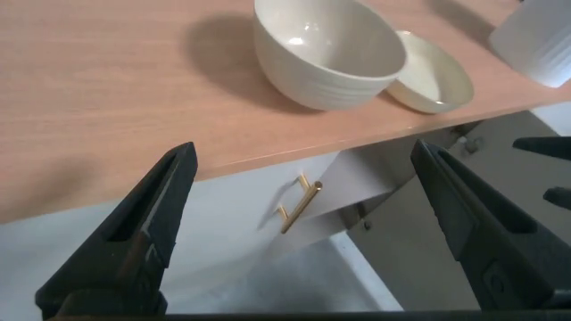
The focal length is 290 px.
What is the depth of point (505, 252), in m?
0.073
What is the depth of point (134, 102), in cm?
21.6
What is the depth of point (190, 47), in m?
0.275
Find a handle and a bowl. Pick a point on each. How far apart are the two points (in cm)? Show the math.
Handle: at (310, 193), depth ≈ 34.4 cm
Bowl: at (332, 53), depth ≈ 32.1 cm
Gap in the image plane ≈ 15.8 cm
Depth gap = 34.4 - 32.1 = 2.3 cm
Straight-line distance = sqrt(gap in the image plane^2 + depth gap^2) = sqrt(15.8^2 + 2.3^2) = 16.0 cm
